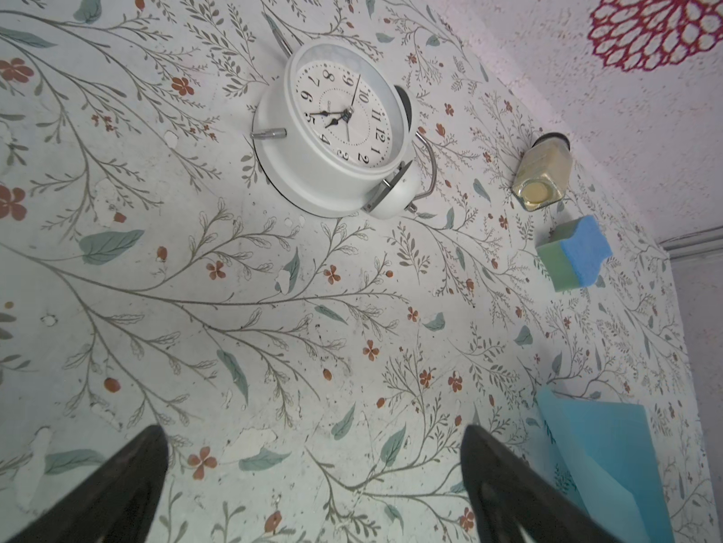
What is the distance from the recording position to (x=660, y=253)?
2.243 ft

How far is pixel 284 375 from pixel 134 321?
0.094 m

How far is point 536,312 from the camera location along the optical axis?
15.23 inches

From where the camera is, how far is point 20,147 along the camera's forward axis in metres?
0.136

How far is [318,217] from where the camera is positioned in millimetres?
239

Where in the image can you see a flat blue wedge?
(608, 460)

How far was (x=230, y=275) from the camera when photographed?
188mm

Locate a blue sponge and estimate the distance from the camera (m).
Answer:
[577, 252], 0.410 m

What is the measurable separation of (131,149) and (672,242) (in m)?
0.937

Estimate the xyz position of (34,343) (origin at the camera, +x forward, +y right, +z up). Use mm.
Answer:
(124, -159, -33)

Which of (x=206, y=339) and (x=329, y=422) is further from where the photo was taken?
(x=329, y=422)

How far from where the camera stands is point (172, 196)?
17.7 cm

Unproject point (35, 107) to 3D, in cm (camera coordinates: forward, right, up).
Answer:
(14.3, -18.5, 8.8)

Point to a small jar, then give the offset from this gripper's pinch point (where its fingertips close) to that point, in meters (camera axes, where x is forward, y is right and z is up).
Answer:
(543, 173), offset (0.298, 0.223, 0.158)

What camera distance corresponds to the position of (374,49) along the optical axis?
1.098 feet

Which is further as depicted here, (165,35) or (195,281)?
(165,35)

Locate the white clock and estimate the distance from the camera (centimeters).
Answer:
(337, 127), 21.4 centimeters

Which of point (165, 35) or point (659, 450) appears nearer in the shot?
point (165, 35)

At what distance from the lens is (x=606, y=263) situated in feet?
1.746

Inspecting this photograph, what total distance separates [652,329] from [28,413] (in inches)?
29.64

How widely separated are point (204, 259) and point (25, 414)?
0.109m
